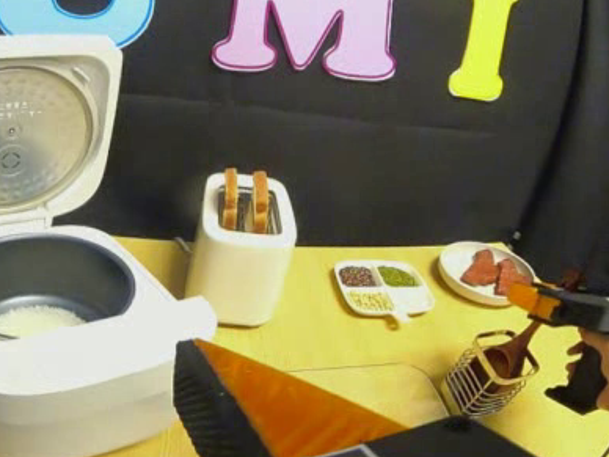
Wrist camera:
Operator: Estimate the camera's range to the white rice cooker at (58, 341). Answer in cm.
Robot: 36.4 cm.
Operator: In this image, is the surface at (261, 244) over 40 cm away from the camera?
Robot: Yes.
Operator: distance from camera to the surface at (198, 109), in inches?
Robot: 32.8 in.
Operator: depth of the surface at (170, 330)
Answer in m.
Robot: 0.411 m.
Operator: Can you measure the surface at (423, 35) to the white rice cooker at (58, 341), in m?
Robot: 0.865 m.
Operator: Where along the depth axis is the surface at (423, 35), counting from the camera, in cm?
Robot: 91.0 cm.
